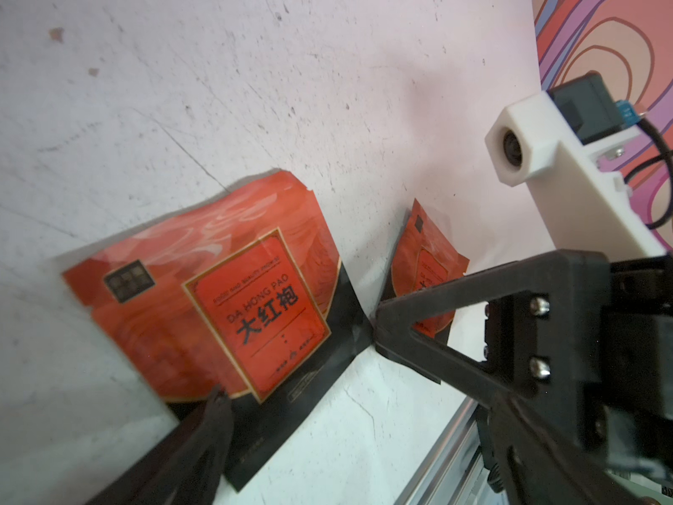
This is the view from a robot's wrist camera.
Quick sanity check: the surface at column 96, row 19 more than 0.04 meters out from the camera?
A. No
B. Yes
B
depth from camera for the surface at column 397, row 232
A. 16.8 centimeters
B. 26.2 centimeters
A
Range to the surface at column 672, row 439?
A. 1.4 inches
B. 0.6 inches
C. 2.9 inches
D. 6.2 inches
C
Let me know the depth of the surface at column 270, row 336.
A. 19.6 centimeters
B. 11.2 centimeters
B
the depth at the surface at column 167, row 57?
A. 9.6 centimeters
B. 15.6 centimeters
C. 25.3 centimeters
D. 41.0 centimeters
A
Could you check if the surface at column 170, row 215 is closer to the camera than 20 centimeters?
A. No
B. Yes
B
